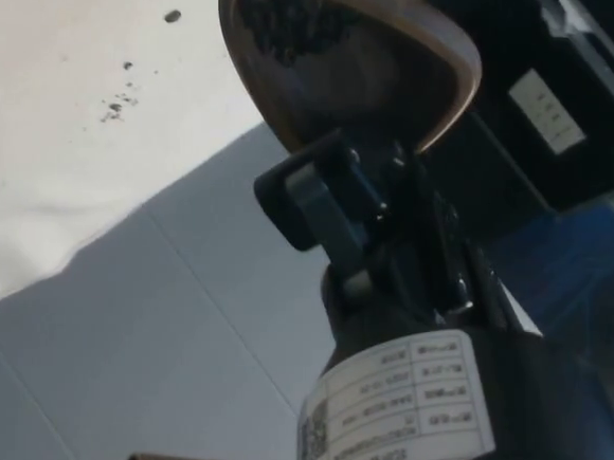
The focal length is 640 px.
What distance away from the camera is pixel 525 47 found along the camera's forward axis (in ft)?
5.439

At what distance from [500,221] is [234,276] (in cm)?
148.5

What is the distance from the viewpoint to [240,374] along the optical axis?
3.153ft

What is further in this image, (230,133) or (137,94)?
(230,133)

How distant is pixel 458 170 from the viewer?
2069 mm

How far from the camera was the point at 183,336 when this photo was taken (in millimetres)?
946

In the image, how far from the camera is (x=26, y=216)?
581 millimetres

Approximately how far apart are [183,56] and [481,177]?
165.5 centimetres

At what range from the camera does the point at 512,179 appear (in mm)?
1973

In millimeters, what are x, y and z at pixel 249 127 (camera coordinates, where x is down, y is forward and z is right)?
(-127, 799, -71)

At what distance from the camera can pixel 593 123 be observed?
166.2 centimetres

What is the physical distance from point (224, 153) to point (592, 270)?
177.3 cm

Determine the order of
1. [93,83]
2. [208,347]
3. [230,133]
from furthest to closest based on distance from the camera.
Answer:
[208,347] → [230,133] → [93,83]

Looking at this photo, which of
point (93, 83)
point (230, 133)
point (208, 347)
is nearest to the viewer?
point (93, 83)

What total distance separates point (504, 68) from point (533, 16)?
0.161m

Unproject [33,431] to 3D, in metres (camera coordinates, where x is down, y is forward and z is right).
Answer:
(0.270, 0.866, -0.365)

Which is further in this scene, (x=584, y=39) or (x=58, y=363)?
(x=584, y=39)

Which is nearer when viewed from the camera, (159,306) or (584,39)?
(159,306)

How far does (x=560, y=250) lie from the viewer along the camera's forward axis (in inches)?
86.95

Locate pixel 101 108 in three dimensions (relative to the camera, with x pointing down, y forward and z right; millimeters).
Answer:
(-93, 501, -158)

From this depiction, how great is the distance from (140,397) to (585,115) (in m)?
1.317

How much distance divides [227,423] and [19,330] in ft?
1.040

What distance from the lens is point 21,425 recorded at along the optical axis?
86.2 centimetres
